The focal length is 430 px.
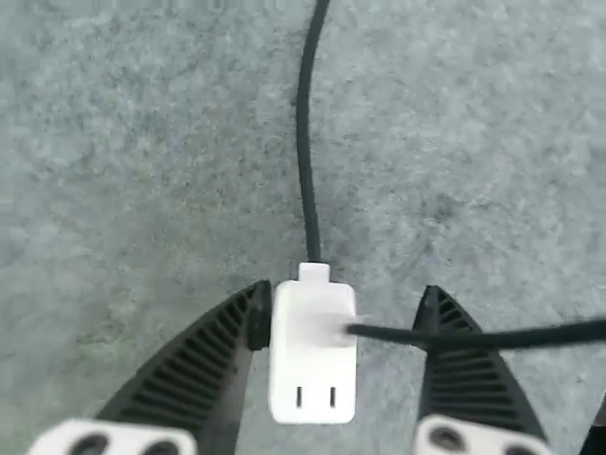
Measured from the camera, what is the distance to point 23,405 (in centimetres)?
15.6

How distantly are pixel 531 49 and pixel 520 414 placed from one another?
0.200 metres

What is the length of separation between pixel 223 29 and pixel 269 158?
0.208 feet

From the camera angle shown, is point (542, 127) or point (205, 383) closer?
point (205, 383)

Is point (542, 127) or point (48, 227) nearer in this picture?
point (48, 227)

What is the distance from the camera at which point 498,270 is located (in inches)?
7.65

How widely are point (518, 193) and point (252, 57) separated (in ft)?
0.456

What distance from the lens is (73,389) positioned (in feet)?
0.523

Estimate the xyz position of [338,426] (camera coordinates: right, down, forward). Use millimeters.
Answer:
(10, 79, 172)

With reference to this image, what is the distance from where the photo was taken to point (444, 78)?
208 mm

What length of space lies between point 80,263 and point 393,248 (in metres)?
0.128

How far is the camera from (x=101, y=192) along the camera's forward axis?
6.79 inches

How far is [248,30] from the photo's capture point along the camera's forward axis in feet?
0.643

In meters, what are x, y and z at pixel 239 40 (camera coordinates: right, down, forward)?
(-0.033, -0.085, 0.194)

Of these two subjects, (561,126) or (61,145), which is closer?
(61,145)

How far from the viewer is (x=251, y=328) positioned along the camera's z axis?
0.113 m

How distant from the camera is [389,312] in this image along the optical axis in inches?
7.21
